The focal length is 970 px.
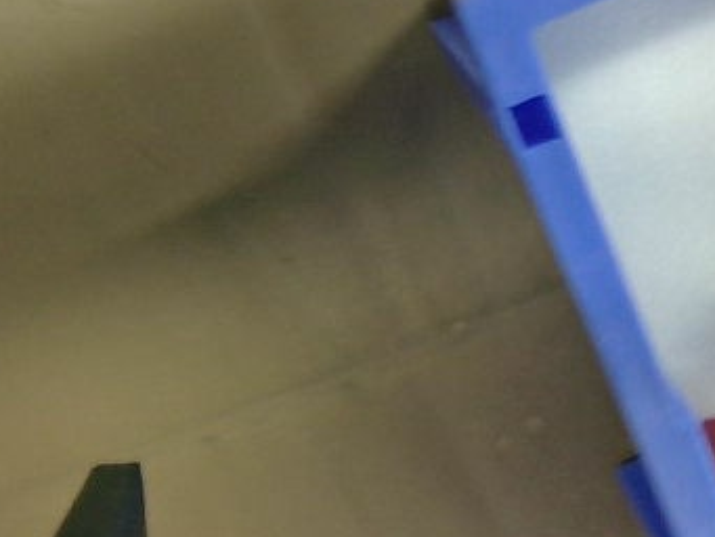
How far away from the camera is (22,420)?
1.190 ft

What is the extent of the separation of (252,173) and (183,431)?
0.338 feet

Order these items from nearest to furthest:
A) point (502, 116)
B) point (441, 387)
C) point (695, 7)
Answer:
point (502, 116) < point (695, 7) < point (441, 387)

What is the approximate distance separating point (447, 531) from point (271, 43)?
0.199 m

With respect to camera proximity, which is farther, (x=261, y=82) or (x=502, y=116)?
(x=261, y=82)

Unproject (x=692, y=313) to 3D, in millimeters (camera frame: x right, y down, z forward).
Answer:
(120, 16, 352)

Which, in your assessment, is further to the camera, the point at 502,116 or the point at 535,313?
the point at 535,313

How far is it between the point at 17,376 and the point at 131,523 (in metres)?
0.236

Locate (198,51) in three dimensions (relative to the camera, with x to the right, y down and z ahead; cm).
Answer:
(-5.3, -7.2, 31.6)

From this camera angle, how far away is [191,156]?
32.9 cm

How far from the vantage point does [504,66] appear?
0.669ft

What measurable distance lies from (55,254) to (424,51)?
0.147m

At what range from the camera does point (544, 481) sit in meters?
0.380

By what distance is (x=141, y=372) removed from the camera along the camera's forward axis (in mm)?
358

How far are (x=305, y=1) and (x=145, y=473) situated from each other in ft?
0.609

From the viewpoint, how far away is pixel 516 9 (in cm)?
20.0

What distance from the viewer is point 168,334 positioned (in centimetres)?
35.3

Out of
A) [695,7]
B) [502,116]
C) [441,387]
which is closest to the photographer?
[502,116]

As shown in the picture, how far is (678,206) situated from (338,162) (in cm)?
11.9

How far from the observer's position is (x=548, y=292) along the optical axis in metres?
0.352

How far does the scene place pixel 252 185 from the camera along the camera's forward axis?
1.096ft

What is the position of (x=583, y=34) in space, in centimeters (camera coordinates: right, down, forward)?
(7.4, -7.7, 31.4)
